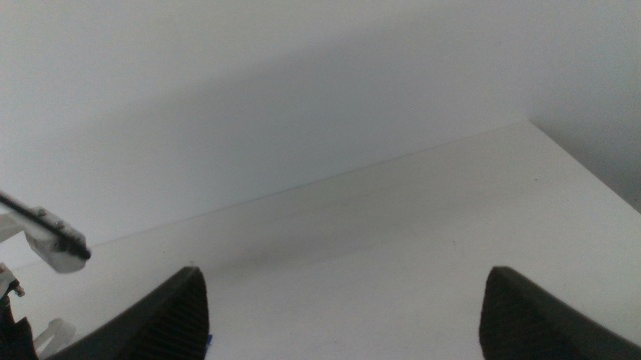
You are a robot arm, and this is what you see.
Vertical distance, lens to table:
10.7 inches
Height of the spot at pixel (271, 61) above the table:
7.3 inches
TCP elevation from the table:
7.7 inches
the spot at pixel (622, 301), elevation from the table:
0.0 inches
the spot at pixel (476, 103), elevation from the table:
1.8 inches
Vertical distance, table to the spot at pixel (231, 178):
1.8 inches
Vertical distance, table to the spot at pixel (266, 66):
7.2 inches
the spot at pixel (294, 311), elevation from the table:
0.0 inches
